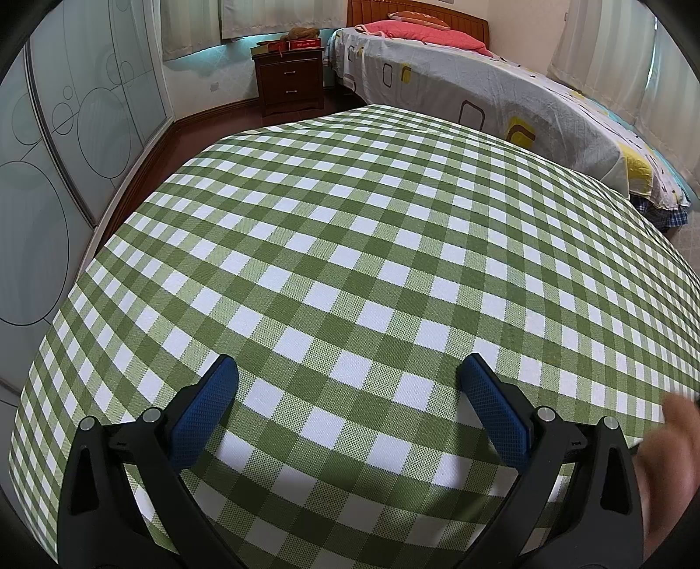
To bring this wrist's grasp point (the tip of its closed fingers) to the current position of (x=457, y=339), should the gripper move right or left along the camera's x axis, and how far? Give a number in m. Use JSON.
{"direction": "right", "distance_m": 0.051}

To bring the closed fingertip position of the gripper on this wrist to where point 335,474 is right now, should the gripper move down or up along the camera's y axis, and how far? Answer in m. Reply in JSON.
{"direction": "down", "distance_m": 0.040}

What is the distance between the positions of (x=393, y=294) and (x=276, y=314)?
0.194ft

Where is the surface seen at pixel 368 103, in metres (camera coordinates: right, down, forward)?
(0.091, -0.908, 1.156)

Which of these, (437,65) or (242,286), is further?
(437,65)

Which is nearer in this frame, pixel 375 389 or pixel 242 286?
pixel 375 389

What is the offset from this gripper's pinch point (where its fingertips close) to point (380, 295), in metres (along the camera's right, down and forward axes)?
(0.015, -0.028, 0.004)

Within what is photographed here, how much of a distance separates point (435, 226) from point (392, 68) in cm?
106.2

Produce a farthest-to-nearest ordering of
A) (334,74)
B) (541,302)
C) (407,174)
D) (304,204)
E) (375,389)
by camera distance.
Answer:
1. (334,74)
2. (407,174)
3. (304,204)
4. (541,302)
5. (375,389)

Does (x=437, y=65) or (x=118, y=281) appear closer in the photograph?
(x=118, y=281)

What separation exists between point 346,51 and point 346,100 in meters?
0.521

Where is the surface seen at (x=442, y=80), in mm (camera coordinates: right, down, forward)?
(273, -596, 600)

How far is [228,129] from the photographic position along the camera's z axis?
57.57 inches

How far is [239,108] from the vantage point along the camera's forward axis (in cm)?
170.0

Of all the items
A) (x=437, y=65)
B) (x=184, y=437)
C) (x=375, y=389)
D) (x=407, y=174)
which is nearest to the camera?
(x=184, y=437)

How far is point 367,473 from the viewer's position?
0.282 ft

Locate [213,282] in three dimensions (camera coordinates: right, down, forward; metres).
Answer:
(-0.077, 0.000, 0.138)

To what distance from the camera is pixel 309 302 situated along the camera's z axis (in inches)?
5.20

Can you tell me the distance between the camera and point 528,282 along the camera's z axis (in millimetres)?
141

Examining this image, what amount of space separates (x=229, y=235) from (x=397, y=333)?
0.119m

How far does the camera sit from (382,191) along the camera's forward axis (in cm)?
18.7

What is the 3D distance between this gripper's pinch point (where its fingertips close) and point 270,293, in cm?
5.0

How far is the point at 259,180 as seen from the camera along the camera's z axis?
196 mm

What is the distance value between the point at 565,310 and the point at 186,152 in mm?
1836

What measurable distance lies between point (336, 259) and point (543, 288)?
13.0 cm

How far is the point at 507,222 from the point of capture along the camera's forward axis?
0.172 m

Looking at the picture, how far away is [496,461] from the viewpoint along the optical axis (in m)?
0.084
